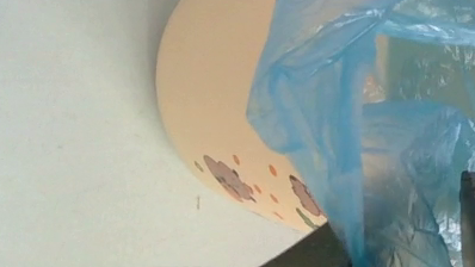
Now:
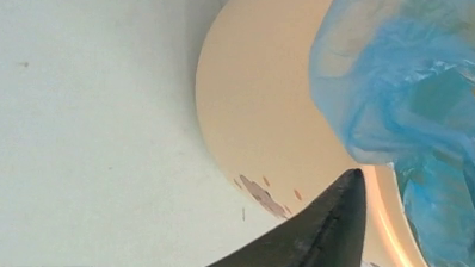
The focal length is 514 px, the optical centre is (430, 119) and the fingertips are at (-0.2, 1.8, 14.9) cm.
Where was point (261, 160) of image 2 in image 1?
[232, 136]
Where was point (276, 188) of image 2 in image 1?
[246, 167]
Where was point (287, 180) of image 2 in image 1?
[261, 157]
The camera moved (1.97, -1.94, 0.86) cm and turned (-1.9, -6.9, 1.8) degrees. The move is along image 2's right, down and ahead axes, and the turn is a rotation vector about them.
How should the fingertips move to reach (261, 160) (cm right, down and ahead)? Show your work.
Match in image 1: (232, 136)
Lens distortion: small
Corrected for the turn = (232, 136) rotated by (1.9, 6.9, -1.8) degrees = (301, 124)
Shift in x = 301 - 261 = 40 px
Pixels from centre = 301 - 430 = -129 px
Depth = (focal length · move right - pixels from centre · move ahead) / shift = (514 · 1.97 - (-129) · 0.86) / 40 = (1012.58 - (-110.94)) / 40 = 1123.52 / 40 = 28.1 cm
Right of the camera = (x - centre x) · depth / focal length = (261 - 430) · 28.1 / 514 = -9.2 cm
Down from the camera = (y - centre y) · depth / focal length = (160 - 119) · 28.1 / 514 = 2.2 cm
From the fingertips = (right, down, depth) - fingertips = (-9.2, 2.2, 28.1) - (-0.2, 1.8, 14.9) = (-9.0, 0.4, 13.2) cm
Would closing now pinch that exact spot? no
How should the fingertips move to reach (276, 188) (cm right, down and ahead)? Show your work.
Match in image 1: (246, 167)
Lens distortion: small
Corrected for the turn = (246, 167) rotated by (1.9, 6.9, -1.8) degrees = (315, 153)
Shift in x = 315 - 276 = 39 px
Pixels from centre = 315 - 430 = -115 px
Depth = (focal length · move right - pixels from centre · move ahead) / shift = (514 · 1.97 - (-115) · 0.86) / 39 = (1012.58 - (-98.9)) / 39 = 1111.48 / 39 = 28.5 cm
Right of the camera = (x - centre x) · depth / focal length = (276 - 430) · 28.5 / 514 = -8.5 cm
Down from the camera = (y - centre y) · depth / focal length = (188 - 119) · 28.5 / 514 = 3.8 cm
From the fingertips = (right, down, depth) - fingertips = (-8.5, 3.8, 28.5) - (-0.2, 1.8, 14.9) = (-8.3, 2.0, 13.6) cm
Would closing now pinch that exact spot? no
